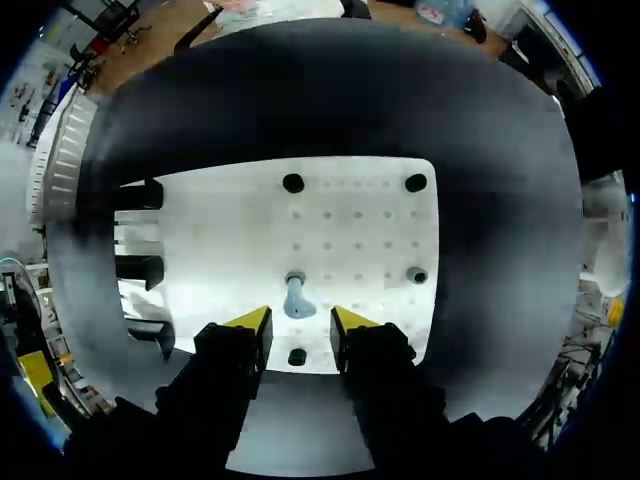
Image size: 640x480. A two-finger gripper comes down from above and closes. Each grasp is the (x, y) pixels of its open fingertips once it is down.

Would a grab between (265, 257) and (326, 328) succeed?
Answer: Yes

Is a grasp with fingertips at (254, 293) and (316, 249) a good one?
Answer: No

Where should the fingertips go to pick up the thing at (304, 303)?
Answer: [[276, 303], [322, 275]]

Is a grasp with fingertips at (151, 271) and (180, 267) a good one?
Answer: Yes

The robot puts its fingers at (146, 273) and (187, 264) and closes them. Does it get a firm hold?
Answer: Yes

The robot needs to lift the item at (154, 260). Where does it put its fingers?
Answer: [[158, 230], [172, 306]]

